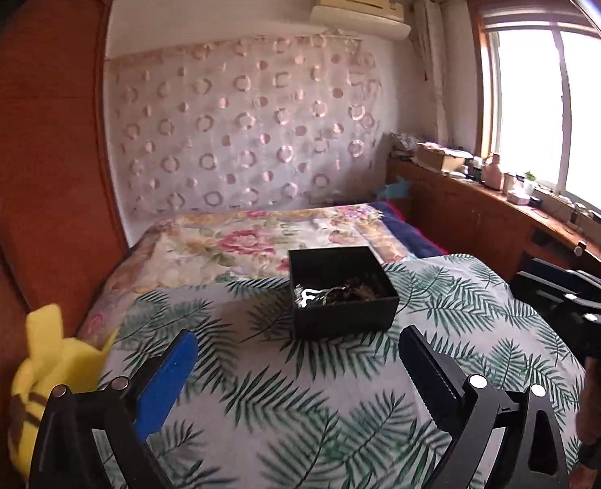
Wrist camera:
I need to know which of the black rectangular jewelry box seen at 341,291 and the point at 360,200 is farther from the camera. The point at 360,200
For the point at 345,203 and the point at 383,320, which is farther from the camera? The point at 345,203
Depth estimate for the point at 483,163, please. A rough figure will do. 1.4 m
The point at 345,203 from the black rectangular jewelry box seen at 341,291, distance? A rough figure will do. 2.0 m
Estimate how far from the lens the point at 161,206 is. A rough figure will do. 1.9 m
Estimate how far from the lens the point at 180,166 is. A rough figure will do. 1.8 m
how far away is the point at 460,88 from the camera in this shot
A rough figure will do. 1.5 m
